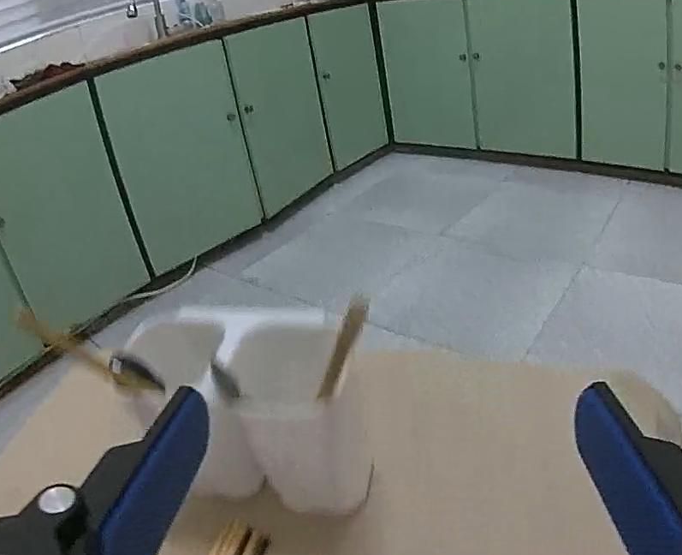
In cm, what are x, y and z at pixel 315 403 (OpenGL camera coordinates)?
(-1.4, -6.4, -26.3)

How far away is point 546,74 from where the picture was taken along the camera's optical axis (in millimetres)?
1826

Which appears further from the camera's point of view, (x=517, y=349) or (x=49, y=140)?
(x=49, y=140)

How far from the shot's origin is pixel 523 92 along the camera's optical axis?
193.3 centimetres

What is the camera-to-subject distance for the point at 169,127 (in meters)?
1.568

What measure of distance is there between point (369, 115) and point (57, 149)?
1434 millimetres

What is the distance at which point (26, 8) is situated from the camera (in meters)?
1.535

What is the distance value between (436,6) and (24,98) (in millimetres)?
1625

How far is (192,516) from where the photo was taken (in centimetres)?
34.6

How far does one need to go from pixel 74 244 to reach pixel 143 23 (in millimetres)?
1069

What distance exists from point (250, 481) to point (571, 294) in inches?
46.21

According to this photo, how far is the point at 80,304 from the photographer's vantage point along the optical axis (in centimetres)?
149.0

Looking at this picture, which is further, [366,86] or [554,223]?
[366,86]

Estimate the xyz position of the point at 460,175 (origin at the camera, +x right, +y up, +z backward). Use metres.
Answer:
(0.496, 0.424, -2.123)

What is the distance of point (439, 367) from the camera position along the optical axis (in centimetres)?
42.3

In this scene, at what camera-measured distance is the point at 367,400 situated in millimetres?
413

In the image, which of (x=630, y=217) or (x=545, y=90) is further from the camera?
(x=545, y=90)

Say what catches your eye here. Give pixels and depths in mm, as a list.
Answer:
- white two-compartment utensil holder (306, 451): 285 mm
